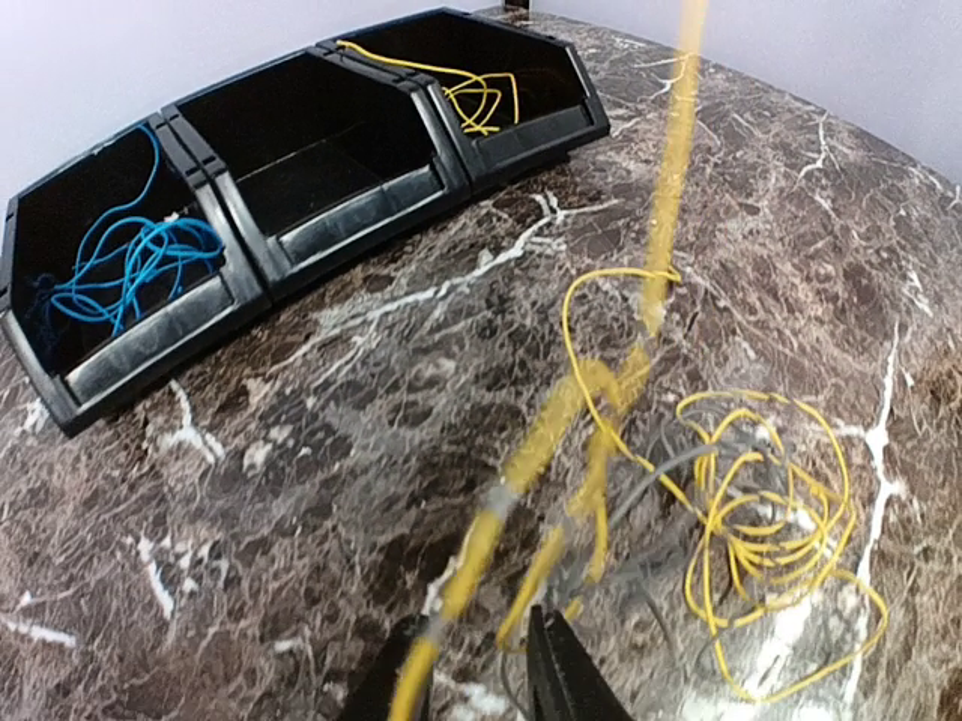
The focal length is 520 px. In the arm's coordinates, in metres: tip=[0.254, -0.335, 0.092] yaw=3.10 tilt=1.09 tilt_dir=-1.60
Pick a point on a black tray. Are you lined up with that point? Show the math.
Black tray: at (325, 150)
Spot straight below the gripper: (485, 667)
Gap right in the picture: about -0.112 m
Gap up in the picture: about 0.330 m
Picture right, in the arm's axes = (cos(yaw), sin(yaw)) = (cos(3.10), sin(3.10)) = (-0.999, 0.042)
Picture up, in the arm's axes = (-sin(yaw), cos(yaw)) = (-0.042, -0.999)
Move = gap right * picture right + gap up * picture up = -0.112 * (-0.999, 0.042) + 0.330 * (-0.042, -0.999) = (0.098, -0.334) m
New position = tip + move = (0.254, -0.335) + (0.098, -0.334) = (0.352, -0.669) m
Distance to move = sqrt(0.098^2 + (-0.334)^2) = 0.348 m
Lined up (within 0.02 m)? 0.348 >= 0.02, so no
